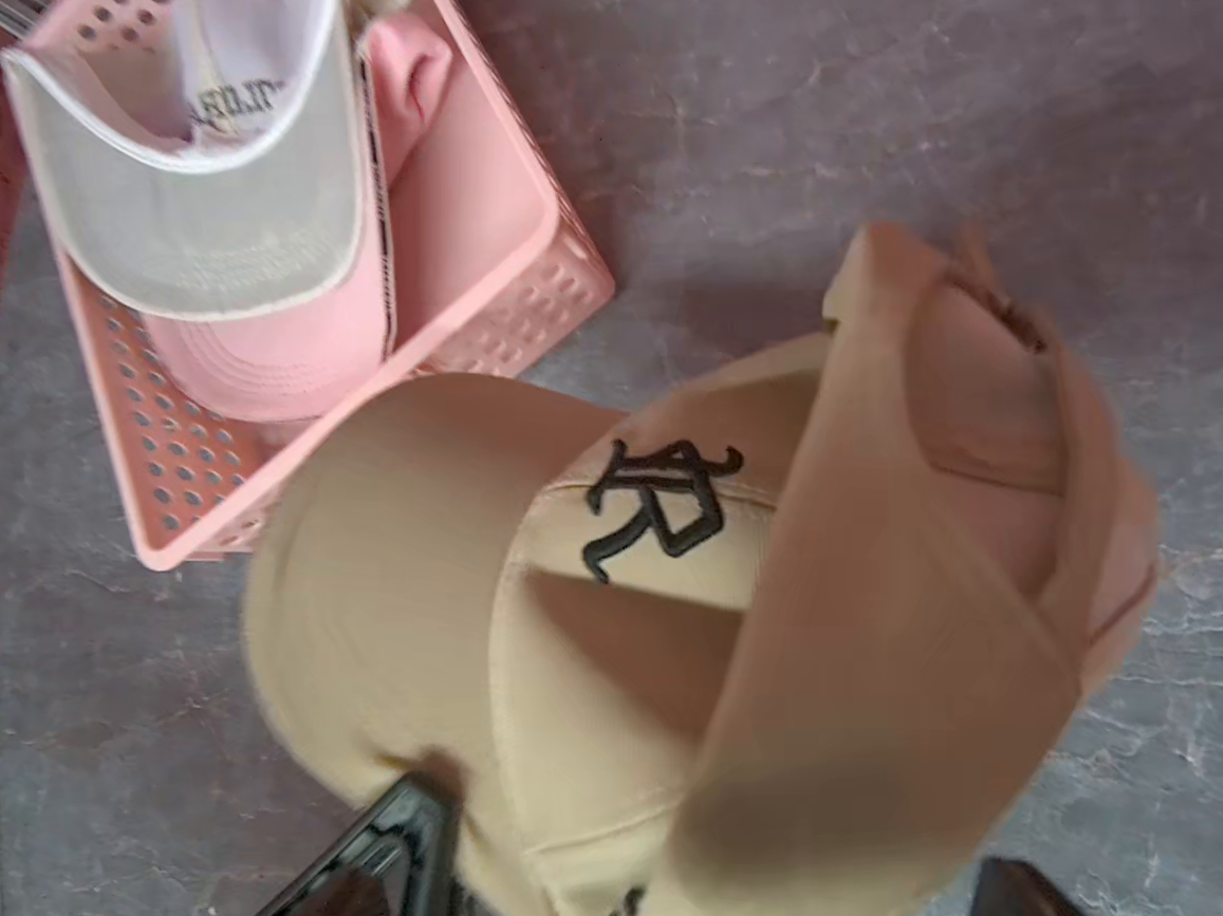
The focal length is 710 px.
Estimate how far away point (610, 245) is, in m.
0.367
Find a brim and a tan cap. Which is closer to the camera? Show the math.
Brim: pixel (201, 237), depth ≈ 38.8 cm
Tan cap: pixel (483, 633), depth ≈ 16.2 cm
Depths: 16.2 < 38.8
Answer: tan cap
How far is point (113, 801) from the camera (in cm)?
43.6
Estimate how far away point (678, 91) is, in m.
0.364
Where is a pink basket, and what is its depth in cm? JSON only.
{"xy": [504, 281], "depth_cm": 28.5}
